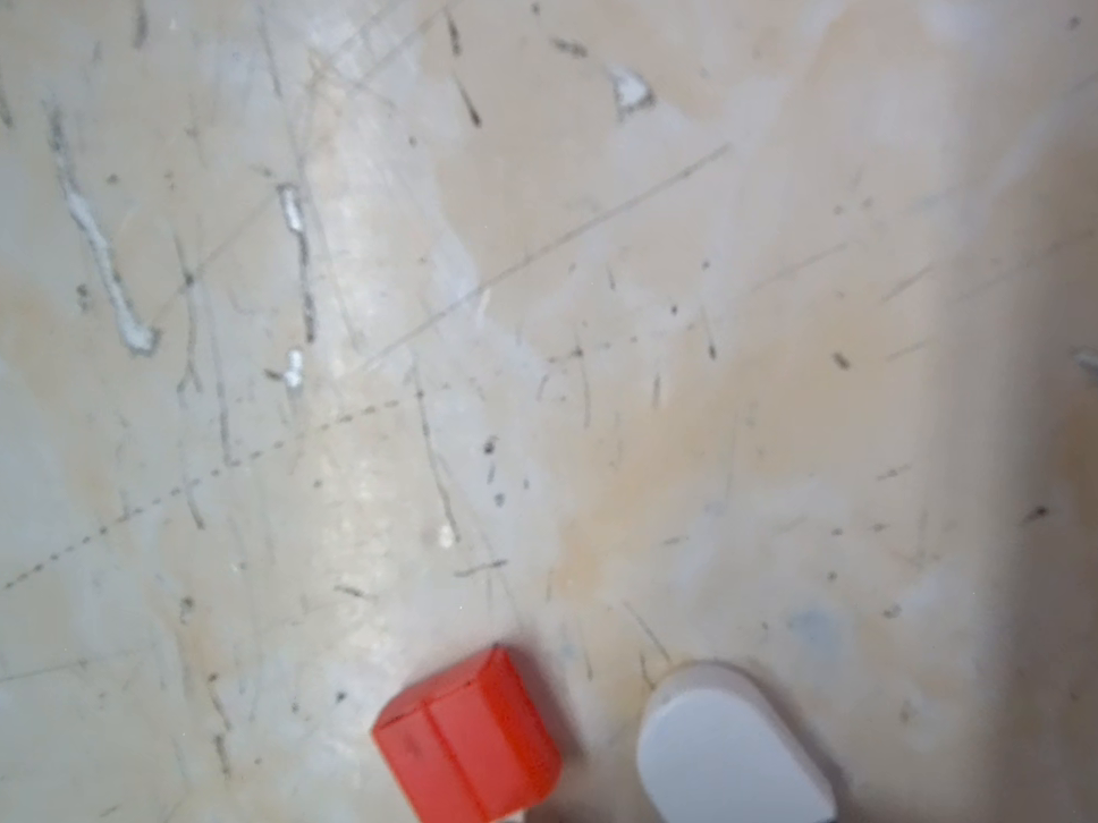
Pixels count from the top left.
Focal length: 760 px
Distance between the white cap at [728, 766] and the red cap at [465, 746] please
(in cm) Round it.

Around 3 cm

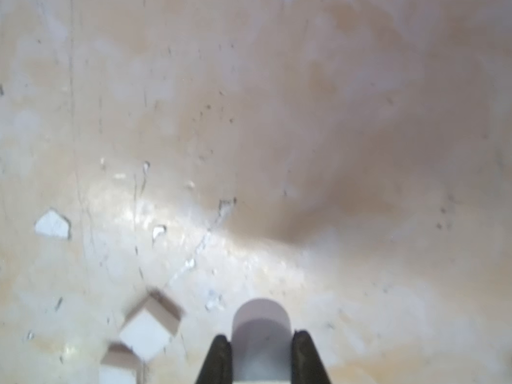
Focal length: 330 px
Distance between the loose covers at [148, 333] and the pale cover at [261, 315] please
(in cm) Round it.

Around 6 cm

